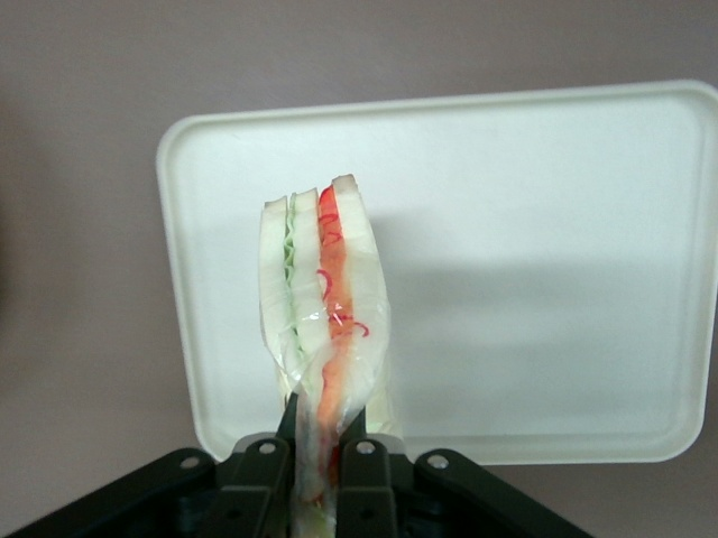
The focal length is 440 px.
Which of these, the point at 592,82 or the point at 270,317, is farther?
the point at 592,82

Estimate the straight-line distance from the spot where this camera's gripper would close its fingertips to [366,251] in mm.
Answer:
65

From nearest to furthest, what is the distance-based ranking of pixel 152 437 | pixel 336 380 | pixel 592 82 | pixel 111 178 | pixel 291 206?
pixel 336 380 → pixel 291 206 → pixel 592 82 → pixel 111 178 → pixel 152 437

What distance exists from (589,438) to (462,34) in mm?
308

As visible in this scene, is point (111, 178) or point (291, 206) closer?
point (291, 206)

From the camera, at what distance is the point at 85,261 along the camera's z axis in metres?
0.332

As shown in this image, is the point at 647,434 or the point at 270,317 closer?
the point at 270,317

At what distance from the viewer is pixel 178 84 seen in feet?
0.991

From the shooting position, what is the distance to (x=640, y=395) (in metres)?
0.323

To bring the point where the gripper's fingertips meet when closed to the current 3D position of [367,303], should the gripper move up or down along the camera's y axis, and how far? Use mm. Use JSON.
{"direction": "up", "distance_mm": 42}

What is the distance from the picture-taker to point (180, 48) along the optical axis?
0.976ft

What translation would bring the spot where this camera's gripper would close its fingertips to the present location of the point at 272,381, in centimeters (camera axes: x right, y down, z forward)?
(-5.8, 3.1, 17.6)

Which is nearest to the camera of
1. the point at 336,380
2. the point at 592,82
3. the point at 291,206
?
the point at 336,380

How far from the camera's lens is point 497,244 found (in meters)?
0.308

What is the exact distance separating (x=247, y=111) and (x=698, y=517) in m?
0.459

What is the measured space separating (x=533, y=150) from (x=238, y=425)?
0.994 feet

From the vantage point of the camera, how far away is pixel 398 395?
0.335m

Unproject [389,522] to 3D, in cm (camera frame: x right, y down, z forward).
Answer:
(0.5, 4.8, 8.3)

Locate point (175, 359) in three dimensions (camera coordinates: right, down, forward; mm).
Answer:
(-148, 67, 343)

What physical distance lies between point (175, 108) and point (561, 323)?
0.317m

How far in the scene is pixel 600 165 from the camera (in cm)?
29.3

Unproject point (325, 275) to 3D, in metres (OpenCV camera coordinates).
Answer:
(-0.014, 0.000, 0.173)

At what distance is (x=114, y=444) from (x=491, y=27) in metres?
0.428

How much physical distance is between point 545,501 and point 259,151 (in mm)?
349

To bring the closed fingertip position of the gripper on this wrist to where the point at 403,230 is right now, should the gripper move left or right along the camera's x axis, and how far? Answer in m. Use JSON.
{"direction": "right", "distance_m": 0.041}

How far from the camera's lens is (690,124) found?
285 mm

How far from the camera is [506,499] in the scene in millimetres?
95
